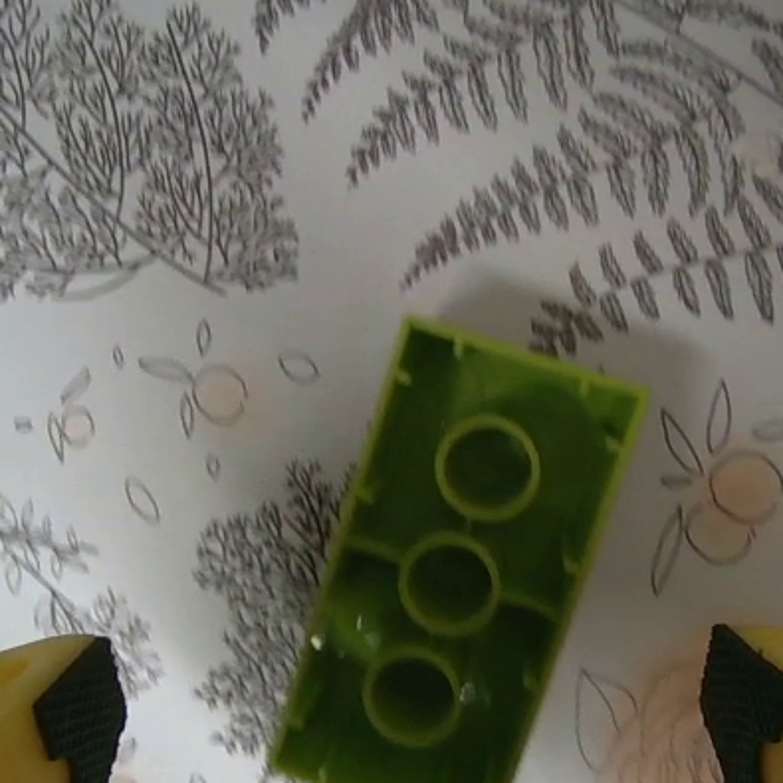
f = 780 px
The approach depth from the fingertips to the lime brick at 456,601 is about 0.010 meters.
